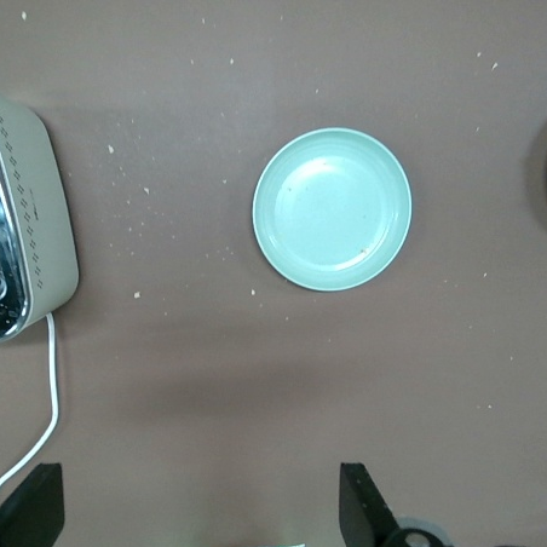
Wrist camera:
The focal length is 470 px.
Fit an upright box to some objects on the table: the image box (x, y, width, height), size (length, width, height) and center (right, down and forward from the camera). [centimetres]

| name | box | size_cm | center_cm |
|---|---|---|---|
| blue plate | [253, 128, 158, 162] | [19.3, 19.2, 1.8] | [7.2, -7.7, 60.2] |

